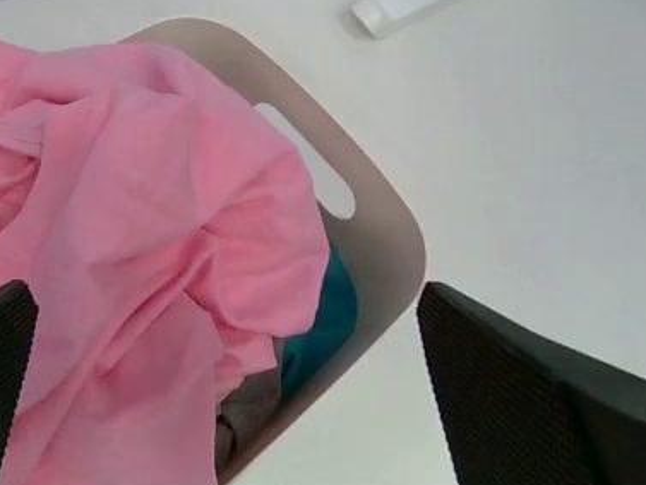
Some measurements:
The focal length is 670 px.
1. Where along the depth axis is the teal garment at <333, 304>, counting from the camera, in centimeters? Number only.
40.6
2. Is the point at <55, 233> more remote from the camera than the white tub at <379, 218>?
No.
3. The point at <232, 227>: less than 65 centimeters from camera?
Yes.
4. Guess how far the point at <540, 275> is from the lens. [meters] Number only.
0.478
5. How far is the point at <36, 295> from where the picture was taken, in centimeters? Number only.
22.7
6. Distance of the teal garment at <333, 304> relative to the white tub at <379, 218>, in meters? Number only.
0.075
